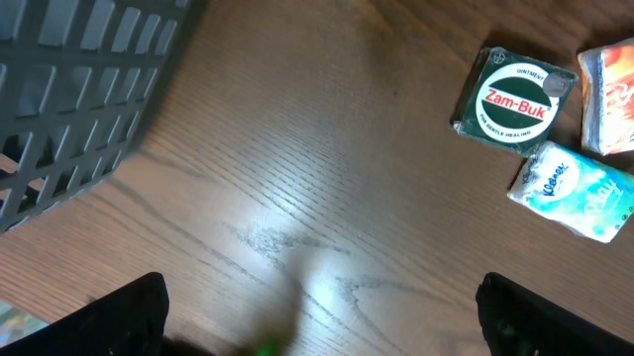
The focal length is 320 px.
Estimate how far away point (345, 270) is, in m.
0.308
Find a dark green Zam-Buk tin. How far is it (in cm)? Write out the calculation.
Pixel: (518, 88)
Edges: (499, 146), (529, 57)
Size in the image = sqrt((529 - 499)^2 + (146 - 57)^2) = 94 px
Real size: about 6.4 cm
Distance = focal length * real size / size in the image = 320 * 6.4 / 94 = 21.8 cm
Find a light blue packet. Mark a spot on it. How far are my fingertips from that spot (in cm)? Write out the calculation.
Where the fingertips would meet: pixel (315, 292), depth: about 9.5 cm
Light blue packet: pixel (573, 189), depth: about 23.3 cm
Forward = object depth - fingertip depth = 23.3 - 9.5 = 13.8 cm
Right of the fingertips: about 18.7 cm
Down from the fingertips: about -2.6 cm
Distance = sqrt(forward^2 + right^2 + down^2) = sqrt(13.8^2 + 18.7^2 + (-2.6)^2) = 23.4 cm
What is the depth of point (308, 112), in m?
0.275
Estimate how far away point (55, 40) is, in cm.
13.8
